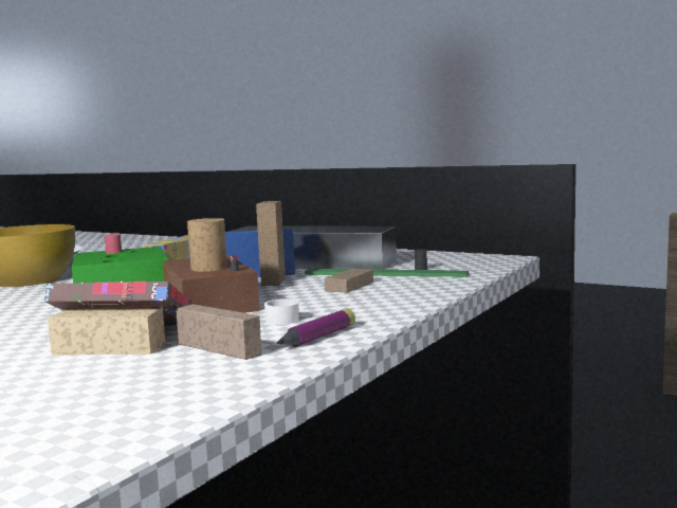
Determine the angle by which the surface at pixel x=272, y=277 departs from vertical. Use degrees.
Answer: 0
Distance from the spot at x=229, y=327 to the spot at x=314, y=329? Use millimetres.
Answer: 71
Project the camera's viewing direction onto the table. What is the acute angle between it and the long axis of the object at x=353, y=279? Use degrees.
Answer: 31
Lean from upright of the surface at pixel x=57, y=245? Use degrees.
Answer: 6
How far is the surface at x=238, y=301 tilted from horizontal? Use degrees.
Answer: 90
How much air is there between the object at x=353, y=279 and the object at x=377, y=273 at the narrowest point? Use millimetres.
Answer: 30
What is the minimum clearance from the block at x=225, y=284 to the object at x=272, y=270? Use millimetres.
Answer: 34
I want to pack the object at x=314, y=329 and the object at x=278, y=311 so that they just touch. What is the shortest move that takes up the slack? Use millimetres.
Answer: 41
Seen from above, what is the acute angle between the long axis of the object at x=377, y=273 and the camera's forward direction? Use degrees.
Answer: 74
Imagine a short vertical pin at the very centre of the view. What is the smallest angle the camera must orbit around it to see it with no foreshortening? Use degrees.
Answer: 9
